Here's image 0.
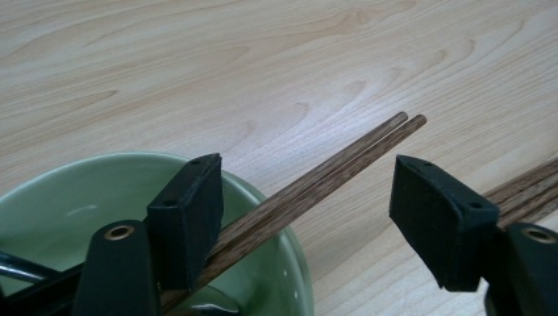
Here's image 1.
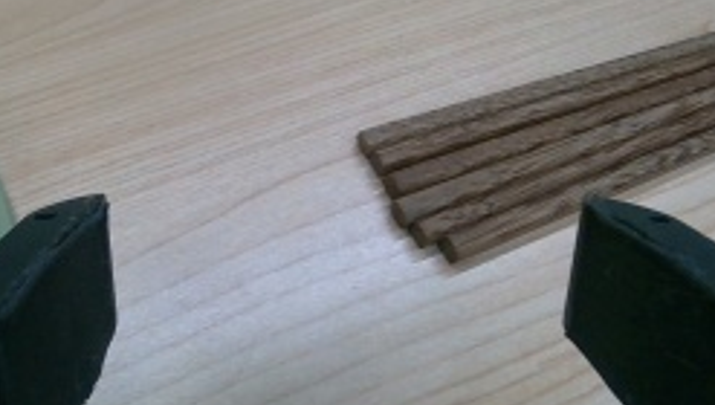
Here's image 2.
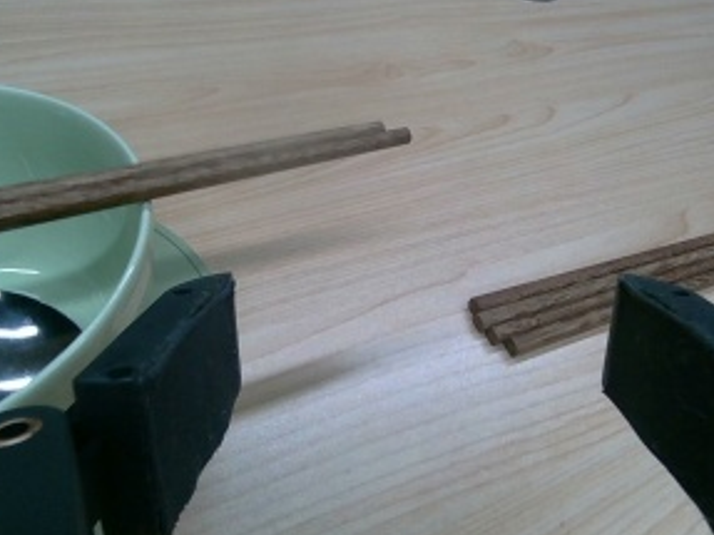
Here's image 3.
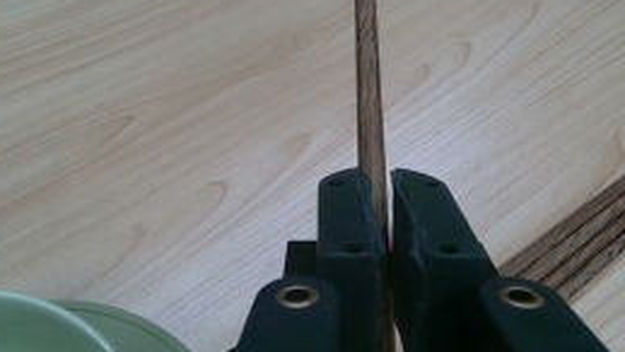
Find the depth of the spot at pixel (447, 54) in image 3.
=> About 30.2 cm.
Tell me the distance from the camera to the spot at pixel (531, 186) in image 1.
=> About 17.5 cm.
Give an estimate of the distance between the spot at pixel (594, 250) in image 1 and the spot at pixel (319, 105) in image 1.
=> About 10.8 cm.
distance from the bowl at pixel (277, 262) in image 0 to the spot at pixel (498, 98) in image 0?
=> About 22.8 cm.
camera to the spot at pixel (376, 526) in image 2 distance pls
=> About 16.1 cm.
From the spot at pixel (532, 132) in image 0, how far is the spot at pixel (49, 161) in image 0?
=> About 33.3 cm.
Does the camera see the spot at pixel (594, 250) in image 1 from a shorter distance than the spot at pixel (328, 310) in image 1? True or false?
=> True.
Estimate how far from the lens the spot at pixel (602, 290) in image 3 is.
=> About 22.4 cm.
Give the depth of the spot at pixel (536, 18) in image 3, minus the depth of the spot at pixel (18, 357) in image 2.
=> 17.6 cm.
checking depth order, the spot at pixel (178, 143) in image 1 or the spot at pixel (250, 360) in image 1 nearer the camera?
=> The spot at pixel (250, 360) in image 1.
